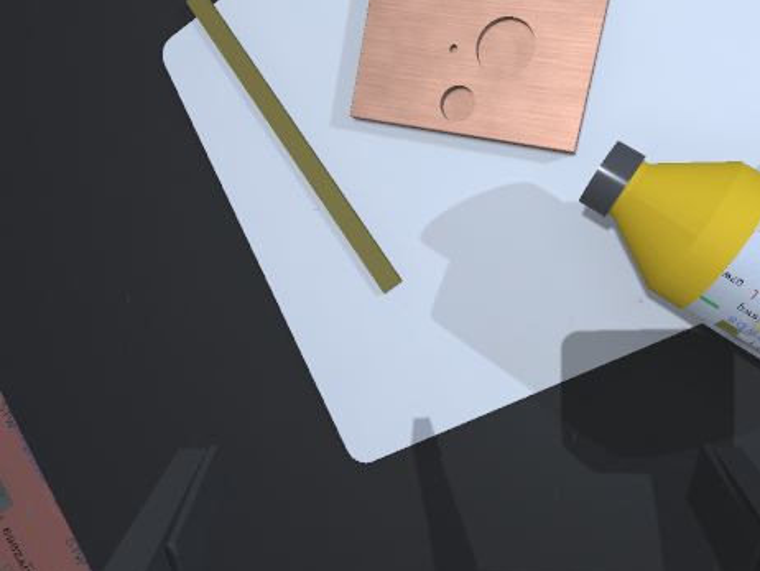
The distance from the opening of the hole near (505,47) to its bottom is 0.5 centimetres.
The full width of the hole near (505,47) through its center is 2.9 centimetres.
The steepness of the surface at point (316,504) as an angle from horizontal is 0°.
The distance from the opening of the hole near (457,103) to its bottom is 0.7 centimetres.
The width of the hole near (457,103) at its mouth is 1.8 centimetres.
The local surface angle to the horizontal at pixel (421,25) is 0°.
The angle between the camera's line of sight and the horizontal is 68°.
